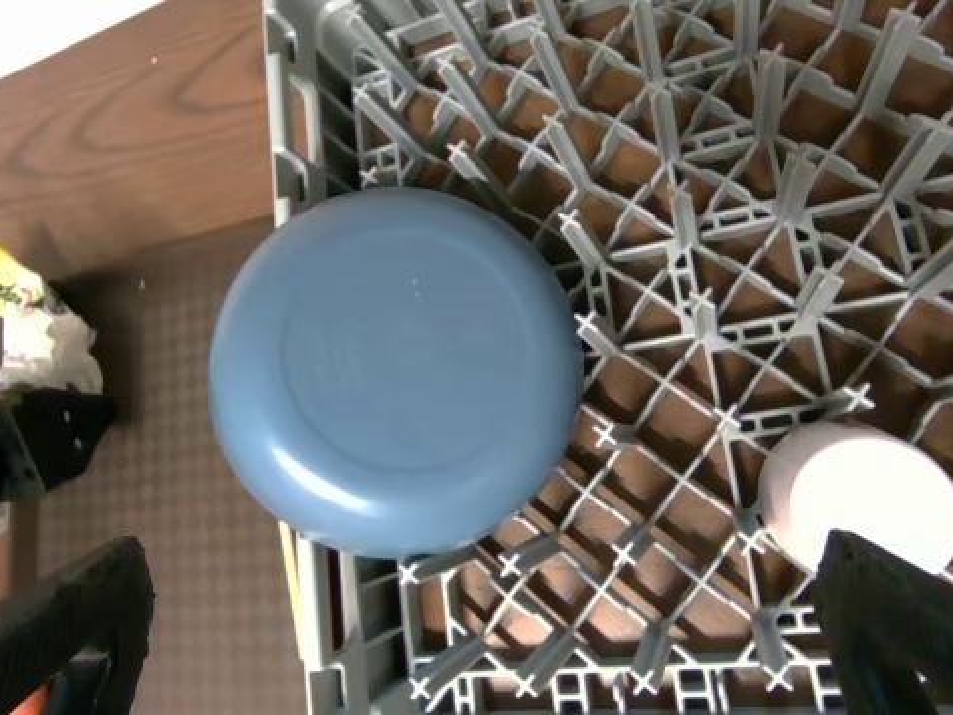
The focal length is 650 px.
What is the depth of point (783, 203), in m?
0.324
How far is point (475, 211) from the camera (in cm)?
33.3
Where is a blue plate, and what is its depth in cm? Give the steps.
Location: (400, 356)
Opposite edges: (211, 373), (580, 373)
Size in pixels = 580 - 211 = 369 px
Physical size: about 17.8 cm
Distance = focal length * physical size / size in pixels = 650 * 17.8 / 369 = 31.4 cm
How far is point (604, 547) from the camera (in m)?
0.371
